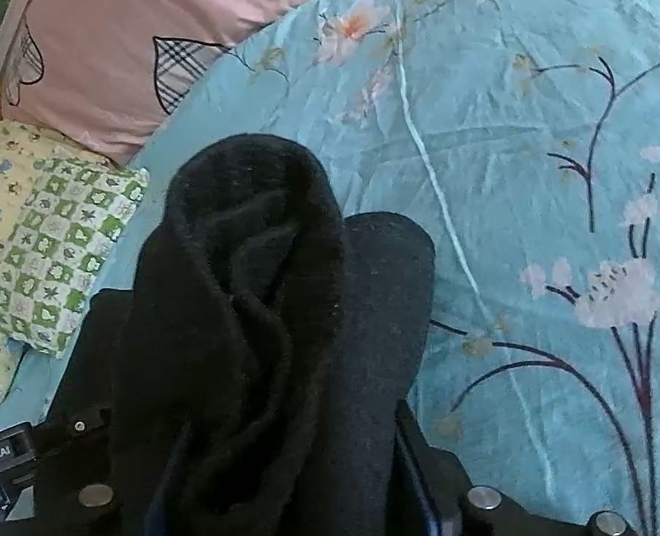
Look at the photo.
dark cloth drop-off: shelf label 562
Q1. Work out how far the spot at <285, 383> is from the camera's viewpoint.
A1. 9.7 cm

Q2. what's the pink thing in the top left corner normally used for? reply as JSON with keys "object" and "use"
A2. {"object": "pink pillow", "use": "resting your head on in bed"}

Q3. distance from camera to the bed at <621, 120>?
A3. 12.3 cm

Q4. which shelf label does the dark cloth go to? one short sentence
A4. The dark cloth goes to shelf label 562.

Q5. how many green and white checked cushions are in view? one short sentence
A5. There is one green and white checked cushion.

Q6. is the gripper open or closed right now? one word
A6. Open

